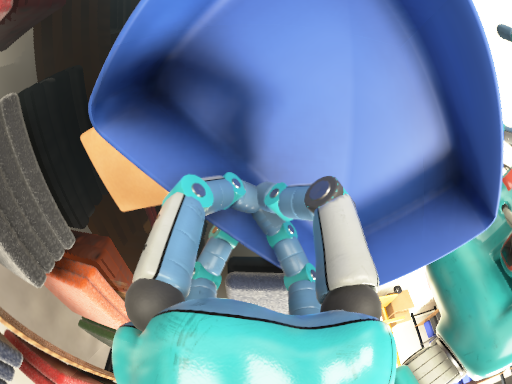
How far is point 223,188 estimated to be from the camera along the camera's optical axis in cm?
8.9

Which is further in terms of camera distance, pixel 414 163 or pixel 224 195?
pixel 414 163

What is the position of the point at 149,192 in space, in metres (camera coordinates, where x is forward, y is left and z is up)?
(0.347, 0.189, -0.001)

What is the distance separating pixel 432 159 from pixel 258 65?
13.1cm

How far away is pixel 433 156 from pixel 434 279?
0.30 m

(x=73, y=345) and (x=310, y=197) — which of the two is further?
(x=73, y=345)

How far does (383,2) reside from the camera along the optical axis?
0.06 meters

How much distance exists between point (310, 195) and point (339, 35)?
0.08 m

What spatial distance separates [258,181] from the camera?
0.14 metres

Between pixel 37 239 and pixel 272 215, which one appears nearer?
pixel 272 215

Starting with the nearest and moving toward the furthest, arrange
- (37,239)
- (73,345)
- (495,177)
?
(495,177) < (37,239) < (73,345)

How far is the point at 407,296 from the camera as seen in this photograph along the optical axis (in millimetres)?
2403

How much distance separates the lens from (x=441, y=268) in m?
0.25

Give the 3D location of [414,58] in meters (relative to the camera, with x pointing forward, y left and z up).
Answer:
(0.077, -0.086, 0.072)

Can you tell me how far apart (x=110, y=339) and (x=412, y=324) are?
579.6 cm

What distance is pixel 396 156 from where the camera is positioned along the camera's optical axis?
118 mm

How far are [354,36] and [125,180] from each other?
1.261 feet

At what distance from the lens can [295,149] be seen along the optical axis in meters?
0.12

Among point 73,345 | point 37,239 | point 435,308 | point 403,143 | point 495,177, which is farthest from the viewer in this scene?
point 435,308

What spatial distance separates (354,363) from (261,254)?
0.09 m

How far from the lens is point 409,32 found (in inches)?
2.67

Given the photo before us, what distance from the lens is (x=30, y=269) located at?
31.5cm

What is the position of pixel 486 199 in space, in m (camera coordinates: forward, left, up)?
(0.082, -0.153, -0.005)
